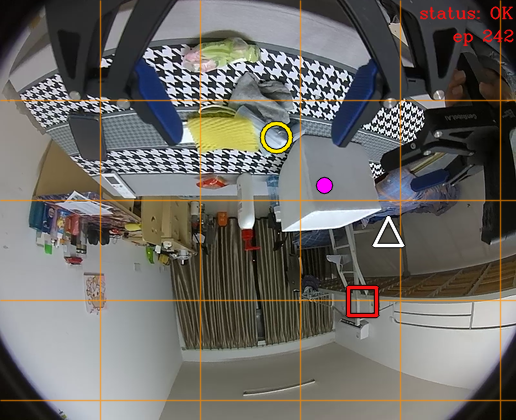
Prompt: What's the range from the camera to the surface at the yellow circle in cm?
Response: 27.7

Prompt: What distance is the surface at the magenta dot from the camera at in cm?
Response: 34.0

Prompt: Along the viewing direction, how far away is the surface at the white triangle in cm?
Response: 249.6

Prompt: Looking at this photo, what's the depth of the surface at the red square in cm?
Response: 287.5

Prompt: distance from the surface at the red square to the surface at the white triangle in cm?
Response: 142.0

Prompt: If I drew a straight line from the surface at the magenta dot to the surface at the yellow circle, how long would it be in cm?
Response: 12.9

